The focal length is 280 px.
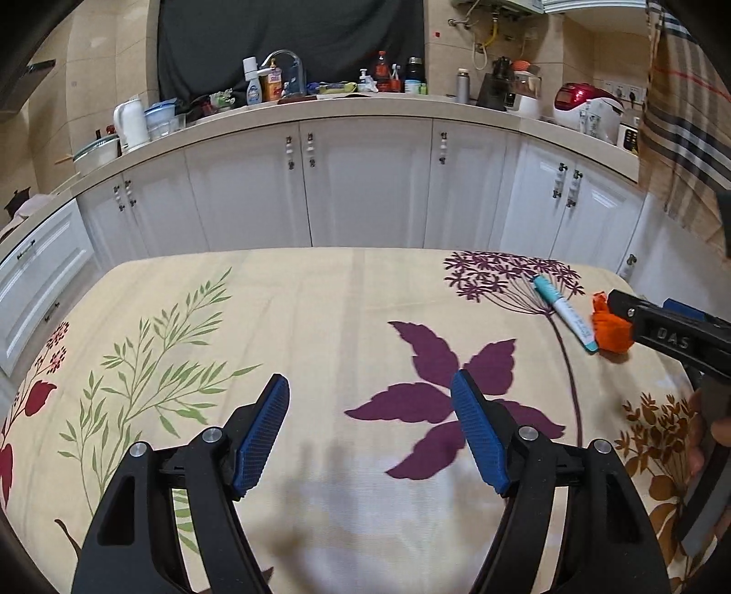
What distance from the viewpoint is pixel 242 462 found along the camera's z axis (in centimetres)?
6.6

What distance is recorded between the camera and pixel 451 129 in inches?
30.90

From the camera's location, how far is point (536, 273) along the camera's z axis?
0.260 meters

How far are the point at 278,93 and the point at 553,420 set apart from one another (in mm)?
1569

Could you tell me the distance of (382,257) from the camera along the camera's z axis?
11.13 inches

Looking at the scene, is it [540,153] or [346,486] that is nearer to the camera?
[346,486]

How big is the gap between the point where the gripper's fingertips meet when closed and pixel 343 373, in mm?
51

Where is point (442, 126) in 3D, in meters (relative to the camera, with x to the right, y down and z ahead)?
(0.245, -0.605, 0.777)

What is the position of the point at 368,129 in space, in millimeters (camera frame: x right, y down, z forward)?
(-5, -571, 775)

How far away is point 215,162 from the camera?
0.773m

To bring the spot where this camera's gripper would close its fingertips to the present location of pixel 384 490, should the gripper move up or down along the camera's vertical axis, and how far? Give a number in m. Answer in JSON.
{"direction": "down", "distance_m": 0.059}

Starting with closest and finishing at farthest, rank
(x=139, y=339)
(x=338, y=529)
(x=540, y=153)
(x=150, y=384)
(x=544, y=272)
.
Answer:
1. (x=338, y=529)
2. (x=150, y=384)
3. (x=139, y=339)
4. (x=544, y=272)
5. (x=540, y=153)

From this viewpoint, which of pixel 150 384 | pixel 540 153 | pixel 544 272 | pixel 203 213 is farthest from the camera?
pixel 203 213

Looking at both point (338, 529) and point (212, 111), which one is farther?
point (212, 111)

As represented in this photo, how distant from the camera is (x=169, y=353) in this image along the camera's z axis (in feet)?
0.611

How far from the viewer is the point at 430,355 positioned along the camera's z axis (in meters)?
0.189

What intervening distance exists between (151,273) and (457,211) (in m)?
1.008

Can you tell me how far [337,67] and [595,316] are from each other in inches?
59.45

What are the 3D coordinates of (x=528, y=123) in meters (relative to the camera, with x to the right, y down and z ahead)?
(0.548, -0.629, 0.694)

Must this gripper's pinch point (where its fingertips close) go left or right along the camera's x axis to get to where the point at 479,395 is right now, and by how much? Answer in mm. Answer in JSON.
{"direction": "right", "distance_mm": 41}

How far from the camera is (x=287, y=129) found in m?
0.742

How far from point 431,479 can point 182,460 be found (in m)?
0.118

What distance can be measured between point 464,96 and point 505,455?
1509 mm

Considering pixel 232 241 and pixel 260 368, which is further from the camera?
pixel 232 241

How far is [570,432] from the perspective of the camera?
13.3 cm

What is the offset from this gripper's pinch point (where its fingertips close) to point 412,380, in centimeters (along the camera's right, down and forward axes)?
(2.7, 1.3, 4.3)

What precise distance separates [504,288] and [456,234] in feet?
2.980
